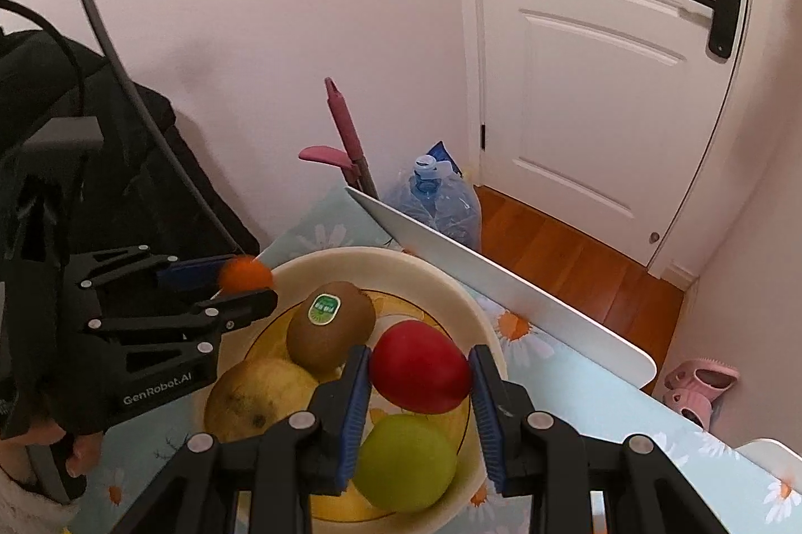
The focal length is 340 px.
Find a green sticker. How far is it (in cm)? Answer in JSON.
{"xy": [324, 307], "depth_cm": 20.0}
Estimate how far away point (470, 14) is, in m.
0.846
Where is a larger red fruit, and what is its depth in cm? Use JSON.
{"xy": [417, 368], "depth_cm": 10.6}
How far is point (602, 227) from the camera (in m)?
1.126
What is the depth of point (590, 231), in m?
1.178
